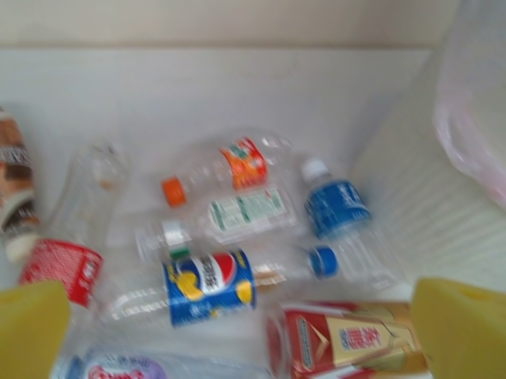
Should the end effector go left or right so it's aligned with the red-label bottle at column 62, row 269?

Left

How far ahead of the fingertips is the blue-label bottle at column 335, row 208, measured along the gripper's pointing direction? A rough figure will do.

24 cm

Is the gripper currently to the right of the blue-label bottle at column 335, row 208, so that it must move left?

No

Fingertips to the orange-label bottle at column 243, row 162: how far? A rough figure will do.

29 cm

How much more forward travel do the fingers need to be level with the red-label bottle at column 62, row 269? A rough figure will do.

15 cm

